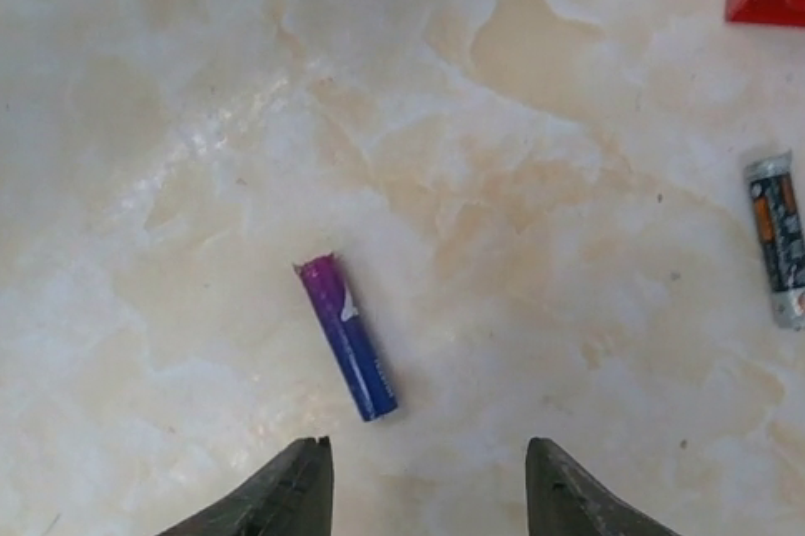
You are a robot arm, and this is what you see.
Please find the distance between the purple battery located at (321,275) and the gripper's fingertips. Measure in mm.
about 58 mm

